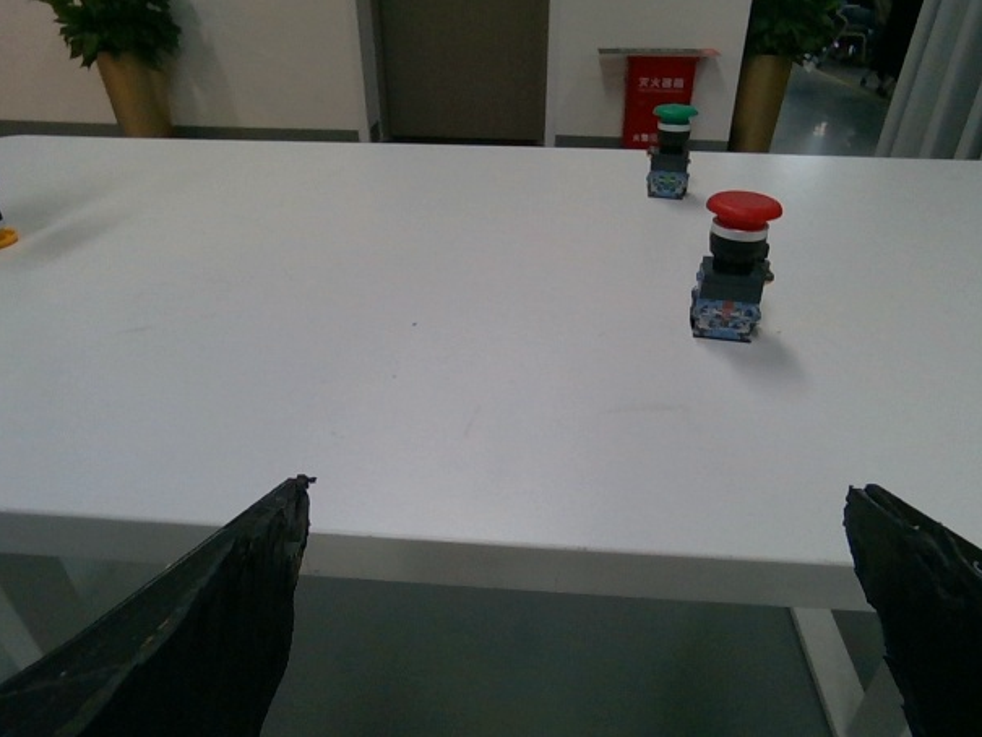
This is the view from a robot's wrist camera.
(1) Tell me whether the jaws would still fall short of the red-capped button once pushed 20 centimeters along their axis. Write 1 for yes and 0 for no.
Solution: 1
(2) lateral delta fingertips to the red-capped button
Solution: right by 10.9 centimeters
